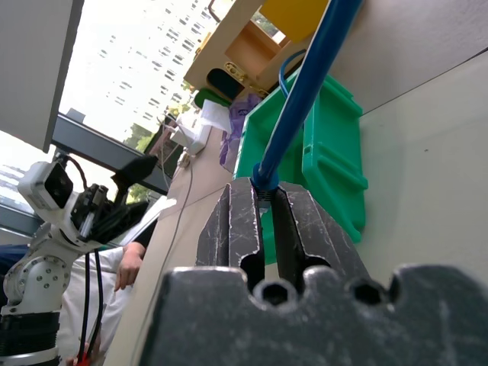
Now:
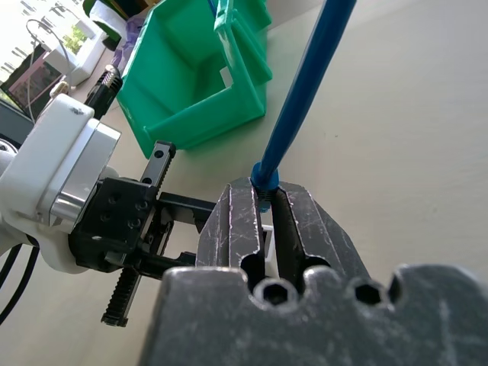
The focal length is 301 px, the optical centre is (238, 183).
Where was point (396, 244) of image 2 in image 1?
out of view
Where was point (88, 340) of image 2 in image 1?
out of view
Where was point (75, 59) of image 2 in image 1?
[192, 134]
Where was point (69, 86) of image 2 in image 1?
[190, 155]
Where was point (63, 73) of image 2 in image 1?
[185, 146]
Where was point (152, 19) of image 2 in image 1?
[248, 126]
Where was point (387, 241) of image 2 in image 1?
out of view
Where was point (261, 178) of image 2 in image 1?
on the gripper
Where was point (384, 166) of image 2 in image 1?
out of view
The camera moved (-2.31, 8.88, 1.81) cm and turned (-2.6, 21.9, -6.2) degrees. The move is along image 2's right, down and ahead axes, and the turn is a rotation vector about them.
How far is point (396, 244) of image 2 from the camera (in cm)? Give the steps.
Same point in image 1: out of view, so can't triangulate
Estimated depth ≈ 14.9 cm
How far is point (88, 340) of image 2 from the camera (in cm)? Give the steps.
Same point in image 1: out of view, so can't triangulate
Estimated depth ≈ 23.6 cm
